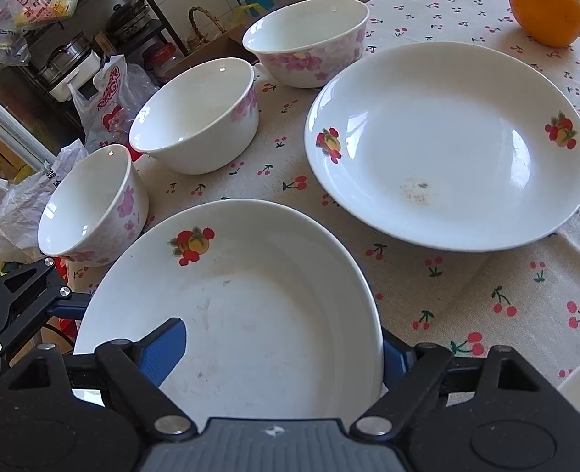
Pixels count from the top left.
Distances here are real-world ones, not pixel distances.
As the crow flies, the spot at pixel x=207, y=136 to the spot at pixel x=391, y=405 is 20 cm.
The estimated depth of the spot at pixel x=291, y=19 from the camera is 28 cm.
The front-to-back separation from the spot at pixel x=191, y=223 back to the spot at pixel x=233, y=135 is 6 cm.
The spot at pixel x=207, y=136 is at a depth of 22 cm.
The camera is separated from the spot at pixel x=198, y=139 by 22 cm.
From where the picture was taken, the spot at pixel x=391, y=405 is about 6 cm away.
